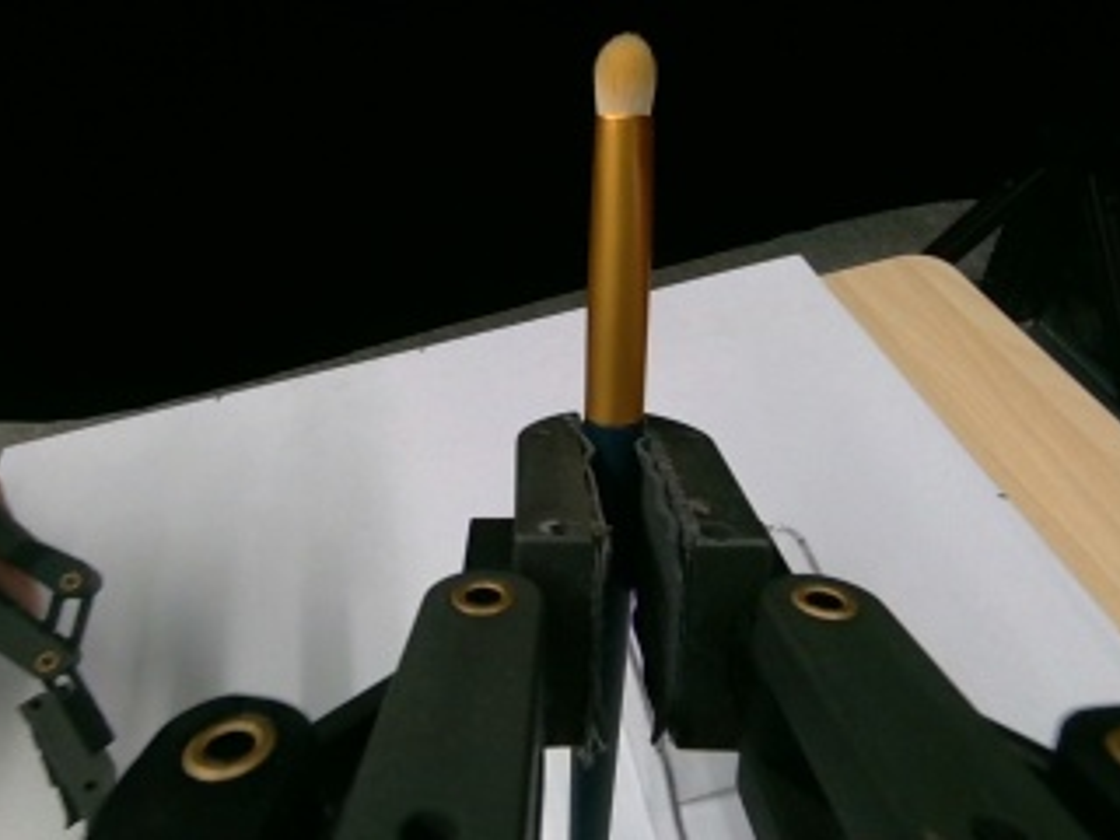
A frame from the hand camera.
length the gold ferrule near (621, 131) please
3.6 cm
